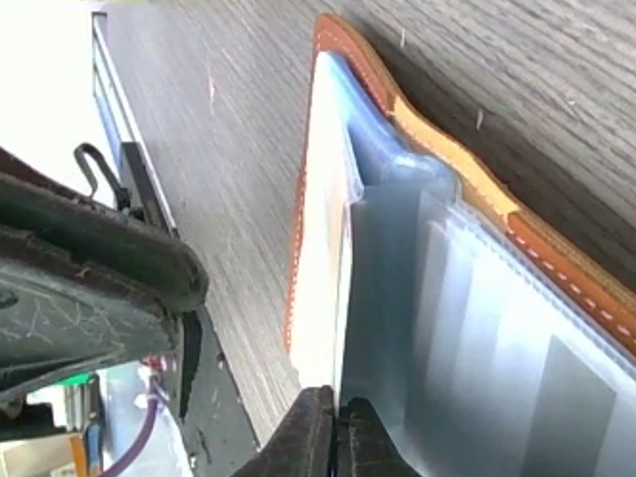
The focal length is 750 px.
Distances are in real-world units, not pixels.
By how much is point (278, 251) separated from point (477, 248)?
134 millimetres

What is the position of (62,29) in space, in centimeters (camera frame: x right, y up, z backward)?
(-21.9, 17.7, -67.1)

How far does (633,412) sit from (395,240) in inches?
2.27

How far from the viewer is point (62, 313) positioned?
0.163 m

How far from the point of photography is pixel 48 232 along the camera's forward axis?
0.175 m

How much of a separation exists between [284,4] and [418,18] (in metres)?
0.084

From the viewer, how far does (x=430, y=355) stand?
0.136 meters

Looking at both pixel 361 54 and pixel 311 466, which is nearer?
pixel 311 466

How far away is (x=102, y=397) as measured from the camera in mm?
853

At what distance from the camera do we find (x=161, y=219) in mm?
433

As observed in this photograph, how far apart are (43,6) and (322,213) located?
22.21 inches

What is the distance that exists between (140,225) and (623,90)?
0.112 m

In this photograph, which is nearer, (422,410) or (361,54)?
(422,410)

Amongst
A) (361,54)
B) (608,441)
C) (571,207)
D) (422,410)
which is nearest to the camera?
(608,441)

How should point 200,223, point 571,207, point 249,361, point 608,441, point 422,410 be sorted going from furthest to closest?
point 200,223 → point 249,361 → point 422,410 → point 571,207 → point 608,441

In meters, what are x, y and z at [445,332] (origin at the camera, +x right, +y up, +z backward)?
(0.022, -0.017, -0.131)

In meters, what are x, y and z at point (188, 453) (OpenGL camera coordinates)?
(-0.070, -0.115, -0.396)

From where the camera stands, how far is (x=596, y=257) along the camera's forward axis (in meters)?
0.110

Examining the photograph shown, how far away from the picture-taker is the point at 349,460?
10.2 centimetres

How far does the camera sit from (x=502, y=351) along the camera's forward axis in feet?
0.379

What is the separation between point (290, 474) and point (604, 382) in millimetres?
43

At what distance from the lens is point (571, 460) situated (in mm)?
100

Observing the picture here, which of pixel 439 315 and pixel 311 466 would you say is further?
pixel 439 315
